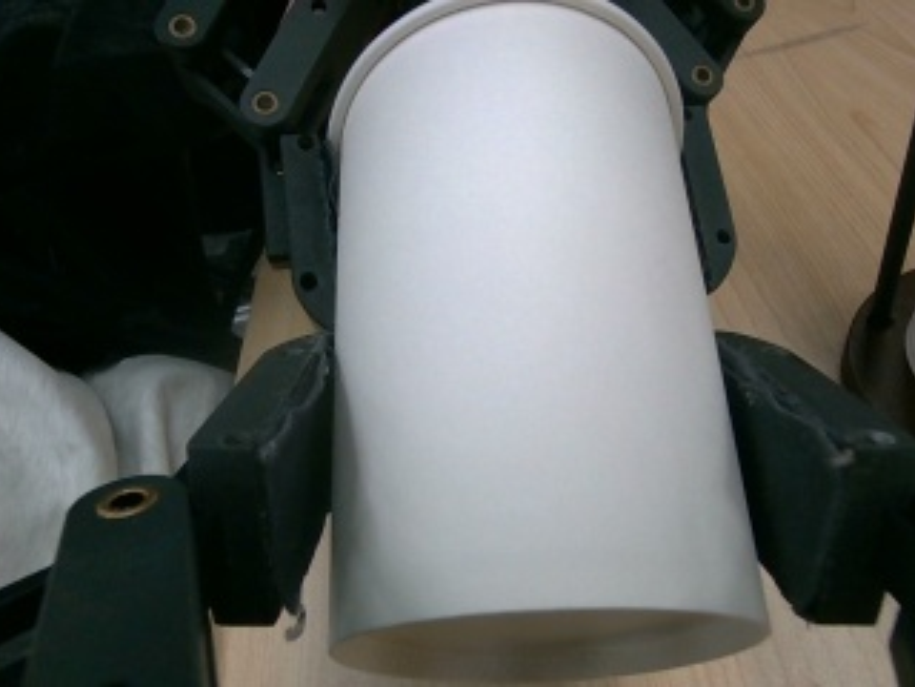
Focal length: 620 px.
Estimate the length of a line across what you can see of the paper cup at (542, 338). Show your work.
Actual size ≈ 5.0 cm
Edge pixels: (339, 340), (714, 338)
Apparent size = √((714 - 339)² + (340 - 338)²) = 375 px
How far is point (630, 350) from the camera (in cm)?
7.3
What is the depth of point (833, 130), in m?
0.330
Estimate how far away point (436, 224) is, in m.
0.080
